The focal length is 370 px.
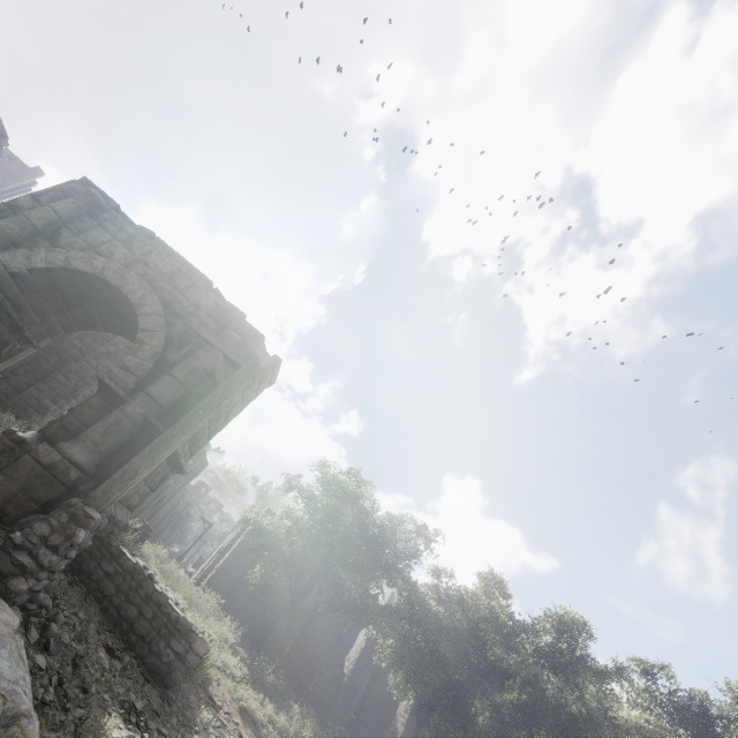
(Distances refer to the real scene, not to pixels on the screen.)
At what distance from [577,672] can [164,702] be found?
1248 cm

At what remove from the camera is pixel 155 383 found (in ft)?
27.5

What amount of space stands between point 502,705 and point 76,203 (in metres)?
19.1

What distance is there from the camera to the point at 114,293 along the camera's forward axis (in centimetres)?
956

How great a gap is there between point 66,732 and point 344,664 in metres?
22.5

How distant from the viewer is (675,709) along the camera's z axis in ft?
57.1

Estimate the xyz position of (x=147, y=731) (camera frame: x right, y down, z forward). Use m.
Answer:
(-3.21, 5.24, 5.33)

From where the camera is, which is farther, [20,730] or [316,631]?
[316,631]

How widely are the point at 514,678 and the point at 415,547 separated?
528 cm

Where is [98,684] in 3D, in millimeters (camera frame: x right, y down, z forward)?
(-3910, 4561, 5336)

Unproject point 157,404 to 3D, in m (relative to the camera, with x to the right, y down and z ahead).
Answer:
(-4.82, 0.80, 8.41)

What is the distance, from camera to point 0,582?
15.4 feet

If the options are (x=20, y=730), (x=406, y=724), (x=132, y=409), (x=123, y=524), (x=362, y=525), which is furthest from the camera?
(x=406, y=724)

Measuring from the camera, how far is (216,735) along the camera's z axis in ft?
21.6

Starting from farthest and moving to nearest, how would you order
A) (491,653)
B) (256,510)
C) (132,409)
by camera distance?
(256,510) → (491,653) → (132,409)

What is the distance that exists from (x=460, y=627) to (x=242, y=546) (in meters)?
14.4

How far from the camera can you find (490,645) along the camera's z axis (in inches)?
456

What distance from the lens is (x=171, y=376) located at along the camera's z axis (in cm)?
854

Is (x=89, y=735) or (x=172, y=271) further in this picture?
(x=172, y=271)

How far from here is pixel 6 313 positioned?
9195 mm

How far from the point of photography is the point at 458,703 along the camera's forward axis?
12062mm

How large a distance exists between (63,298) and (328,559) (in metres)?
12.4
